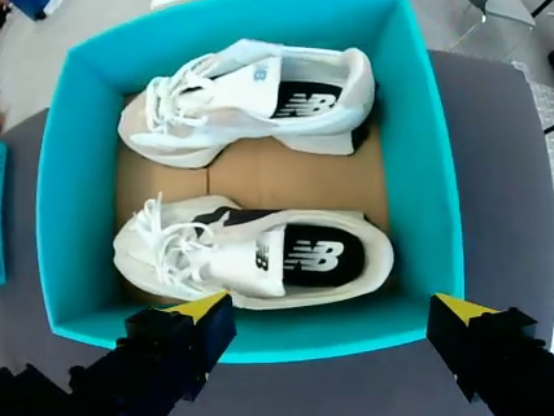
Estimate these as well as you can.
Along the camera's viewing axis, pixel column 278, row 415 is 29.1 cm out.
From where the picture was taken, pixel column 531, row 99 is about 28.8 cm away.
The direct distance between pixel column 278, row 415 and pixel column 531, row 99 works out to 64.3 cm.
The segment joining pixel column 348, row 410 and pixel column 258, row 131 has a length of 35.4 cm.
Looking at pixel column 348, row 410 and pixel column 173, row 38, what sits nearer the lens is pixel column 173, row 38.
